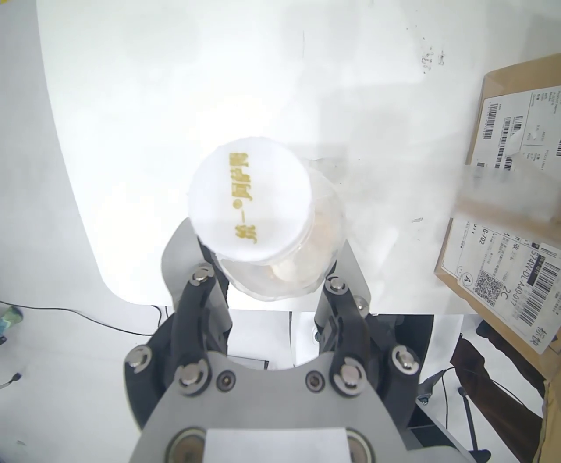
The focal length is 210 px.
[request] What is the distance between the jar located at (249, 196) and the spot at (203, 14), measured point to point in meters? Just the number.
[reply] 0.232
[request] closer to camera: the jar located at (249, 196) or the spot at (317, 258)?
[reply] jar located at (249, 196)
[request] Determine the distance from the spot at (398, 210) to the spot at (239, 97). [meters] Just the number.
[reply] 0.218
[request] how far away is the spot at (421, 90) from the camera in this shot
[meters] Just the number.
[reply] 0.197
[request] For this image, is the camera closer to the spot at (408, 368) or not, when compared with the spot at (165, 237)?
[reply] Yes.
[request] Find the distance between the spot at (239, 97) and the camera. [meters] Just the number.
[reply] 0.208
[request] Please compare the spot at (203, 14) and the spot at (398, 210) and say which is nearer to the camera.
[reply] spot at (203, 14)
[request] Judging from the image, how far is the spot at (317, 258) from the spot at (408, 368) in meters? Just the number.
[reply] 0.052
